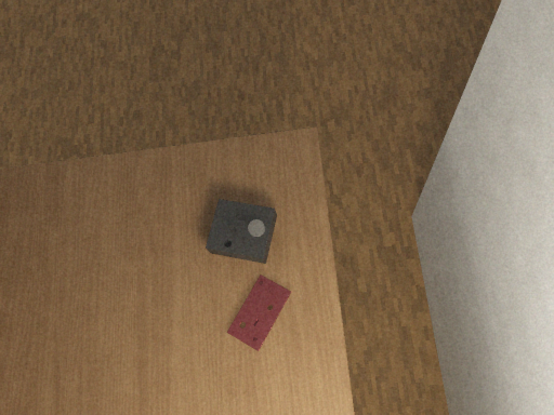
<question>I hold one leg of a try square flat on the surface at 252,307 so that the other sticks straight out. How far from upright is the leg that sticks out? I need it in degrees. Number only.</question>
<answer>0</answer>
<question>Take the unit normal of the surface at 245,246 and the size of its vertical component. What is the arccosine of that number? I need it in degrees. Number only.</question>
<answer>0</answer>
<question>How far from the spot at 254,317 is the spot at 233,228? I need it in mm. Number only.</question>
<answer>186</answer>
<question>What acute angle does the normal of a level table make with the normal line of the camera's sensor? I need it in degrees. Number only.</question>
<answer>21</answer>
